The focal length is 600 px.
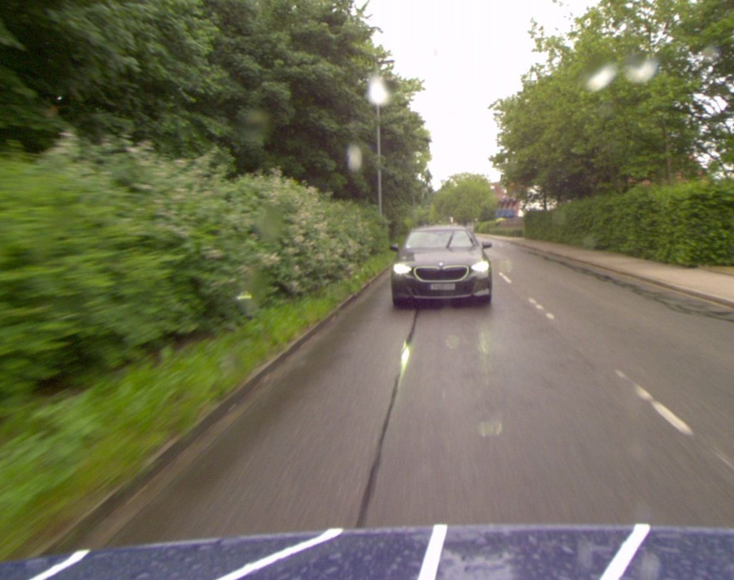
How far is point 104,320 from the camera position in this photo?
5.43 meters

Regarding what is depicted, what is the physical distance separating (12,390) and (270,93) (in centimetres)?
1484

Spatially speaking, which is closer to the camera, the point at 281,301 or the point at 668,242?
the point at 281,301

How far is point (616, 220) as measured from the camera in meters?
23.5

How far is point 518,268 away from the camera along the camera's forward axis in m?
20.7

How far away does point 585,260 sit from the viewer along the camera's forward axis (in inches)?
901

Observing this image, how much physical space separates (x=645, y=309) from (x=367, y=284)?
688 cm

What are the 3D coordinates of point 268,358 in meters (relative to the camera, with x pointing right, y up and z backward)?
(-1.06, -0.75, -7.14)

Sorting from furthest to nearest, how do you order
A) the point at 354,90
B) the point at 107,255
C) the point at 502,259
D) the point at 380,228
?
1. the point at 502,259
2. the point at 380,228
3. the point at 354,90
4. the point at 107,255

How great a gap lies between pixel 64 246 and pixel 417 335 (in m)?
5.28

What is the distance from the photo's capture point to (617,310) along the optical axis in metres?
10.6

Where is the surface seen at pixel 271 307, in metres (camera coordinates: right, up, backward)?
(-1.36, -0.22, -9.37)

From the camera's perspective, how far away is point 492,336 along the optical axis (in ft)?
28.5

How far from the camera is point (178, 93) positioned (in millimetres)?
15389

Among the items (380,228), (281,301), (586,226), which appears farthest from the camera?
(586,226)

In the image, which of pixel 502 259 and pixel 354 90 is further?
pixel 502 259

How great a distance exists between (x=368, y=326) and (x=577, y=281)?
27.8 feet

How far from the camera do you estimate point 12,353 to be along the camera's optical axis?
4.31 meters

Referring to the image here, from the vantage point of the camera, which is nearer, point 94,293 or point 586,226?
point 94,293

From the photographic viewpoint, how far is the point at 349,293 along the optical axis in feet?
42.4

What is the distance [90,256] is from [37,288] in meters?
0.83

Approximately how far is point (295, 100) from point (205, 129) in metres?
4.28

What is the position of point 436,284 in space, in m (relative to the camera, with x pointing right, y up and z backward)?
(1.28, 0.12, -10.46)
